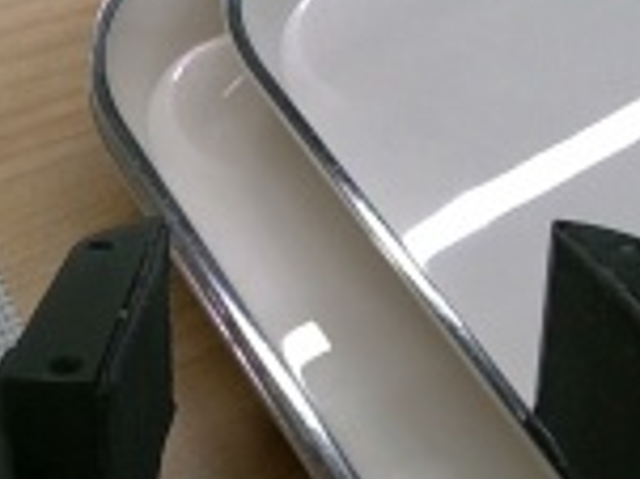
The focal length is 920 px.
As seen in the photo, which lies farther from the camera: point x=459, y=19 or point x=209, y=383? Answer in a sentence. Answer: That would be point x=459, y=19.
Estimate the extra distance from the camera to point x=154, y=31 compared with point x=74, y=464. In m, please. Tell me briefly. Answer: 0.080 meters.
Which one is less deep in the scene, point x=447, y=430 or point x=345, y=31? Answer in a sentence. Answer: I'd say point x=447, y=430.
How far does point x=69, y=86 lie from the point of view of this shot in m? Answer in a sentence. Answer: It's 0.159 meters away.
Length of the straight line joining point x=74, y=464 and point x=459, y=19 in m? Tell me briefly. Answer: Around 0.131 meters, point to point.
